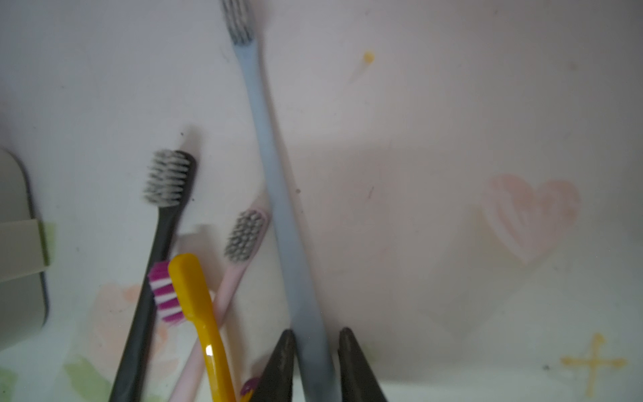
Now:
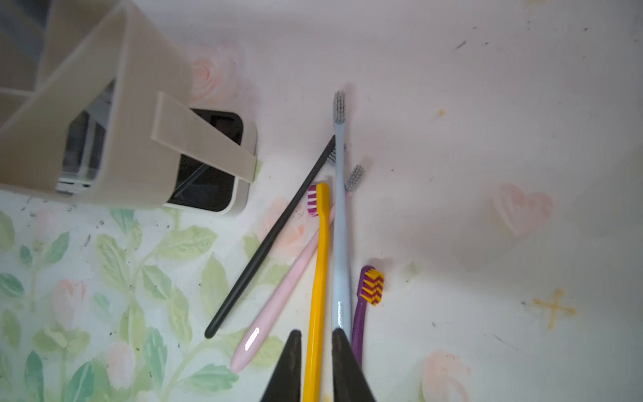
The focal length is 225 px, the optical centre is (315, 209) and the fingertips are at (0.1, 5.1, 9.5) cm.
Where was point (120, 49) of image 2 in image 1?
out of view
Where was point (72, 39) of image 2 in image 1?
out of view
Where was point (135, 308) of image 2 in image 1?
out of view
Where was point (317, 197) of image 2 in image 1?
[177, 289]
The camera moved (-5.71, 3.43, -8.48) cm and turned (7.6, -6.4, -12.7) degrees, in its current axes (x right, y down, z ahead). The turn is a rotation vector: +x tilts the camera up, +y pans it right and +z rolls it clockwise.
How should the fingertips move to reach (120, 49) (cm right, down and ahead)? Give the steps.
Same point in image 1: out of view, so can't triangulate
Depth by eye ≈ 9.2 cm
Right of the camera ≈ -8.0 cm
Down from the camera ≈ -6.1 cm
From the fingertips = (right, down, depth) - fingertips = (-8.0, -6.1, 9.2) - (0.1, 5.1, 9.5) = (-8.1, -11.2, -0.3) cm
Between the fingers? no
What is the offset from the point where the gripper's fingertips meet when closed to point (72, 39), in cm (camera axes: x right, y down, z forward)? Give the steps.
Same point in image 1: out of view, so can't triangulate
Depth by eye ≈ 9.5 cm
Right of the camera ≈ -10.3 cm
Down from the camera ≈ -6.8 cm
From the fingertips = (right, down, depth) - fingertips = (-10.3, -6.8, 9.5) - (0.1, 5.1, 9.5) = (-10.4, -11.9, 0.0) cm
Between the fingers? no
